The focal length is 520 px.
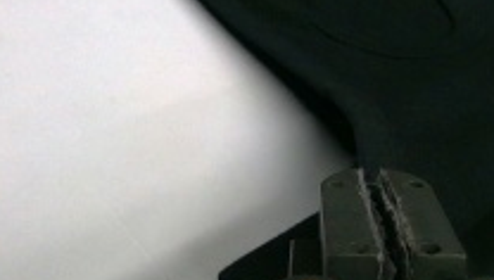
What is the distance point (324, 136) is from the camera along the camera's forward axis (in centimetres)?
22.4

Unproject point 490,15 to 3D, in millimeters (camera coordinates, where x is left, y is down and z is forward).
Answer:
(-152, -79, 310)

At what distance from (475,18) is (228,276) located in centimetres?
23.6

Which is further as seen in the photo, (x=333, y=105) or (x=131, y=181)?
(x=333, y=105)

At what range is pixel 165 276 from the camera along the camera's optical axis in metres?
0.168

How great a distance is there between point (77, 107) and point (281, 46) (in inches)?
3.85

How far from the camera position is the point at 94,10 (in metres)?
0.245

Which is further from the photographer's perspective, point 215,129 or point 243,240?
point 215,129

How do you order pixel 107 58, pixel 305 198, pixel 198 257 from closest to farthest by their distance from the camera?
pixel 198 257 < pixel 305 198 < pixel 107 58

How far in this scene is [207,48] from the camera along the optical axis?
0.246 m

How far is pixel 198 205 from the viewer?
0.619 feet

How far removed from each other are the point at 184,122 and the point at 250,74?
44 mm

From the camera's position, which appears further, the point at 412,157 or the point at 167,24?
the point at 167,24

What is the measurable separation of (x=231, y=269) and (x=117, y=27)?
126 mm

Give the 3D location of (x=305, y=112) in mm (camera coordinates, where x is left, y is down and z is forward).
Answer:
(-27, -12, 231)

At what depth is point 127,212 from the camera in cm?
18.1

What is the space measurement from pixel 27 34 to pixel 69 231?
0.095 metres

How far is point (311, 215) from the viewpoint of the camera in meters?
0.194

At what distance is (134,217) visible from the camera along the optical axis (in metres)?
0.180

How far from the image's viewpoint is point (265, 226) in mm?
188

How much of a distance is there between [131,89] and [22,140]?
0.151ft

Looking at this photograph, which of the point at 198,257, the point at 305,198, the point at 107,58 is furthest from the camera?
the point at 107,58

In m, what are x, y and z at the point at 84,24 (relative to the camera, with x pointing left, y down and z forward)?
(0.068, -0.049, 0.237)
